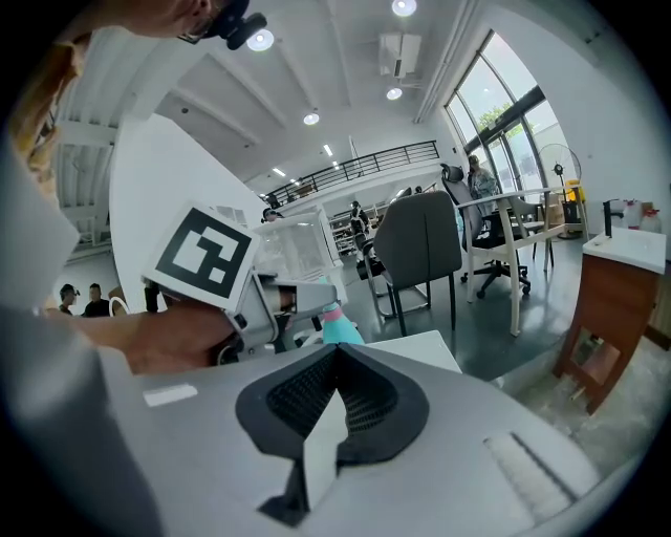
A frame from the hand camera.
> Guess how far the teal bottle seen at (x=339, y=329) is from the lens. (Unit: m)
0.246 meters
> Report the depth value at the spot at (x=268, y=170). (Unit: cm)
530.7 centimeters
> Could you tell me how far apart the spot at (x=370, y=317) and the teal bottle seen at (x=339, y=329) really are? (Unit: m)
1.164 meters
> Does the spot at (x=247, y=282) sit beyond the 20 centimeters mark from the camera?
no
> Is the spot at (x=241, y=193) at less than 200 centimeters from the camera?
no
